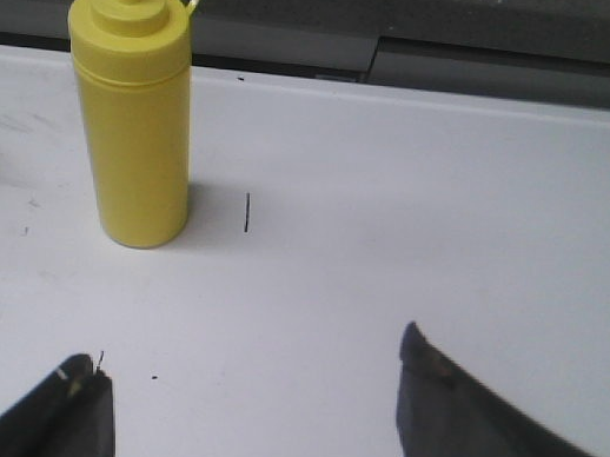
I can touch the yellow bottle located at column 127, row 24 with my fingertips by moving 5.8 centimeters left, 6.7 centimeters up and 19.4 centimeters forward.
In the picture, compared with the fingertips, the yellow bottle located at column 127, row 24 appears higher.
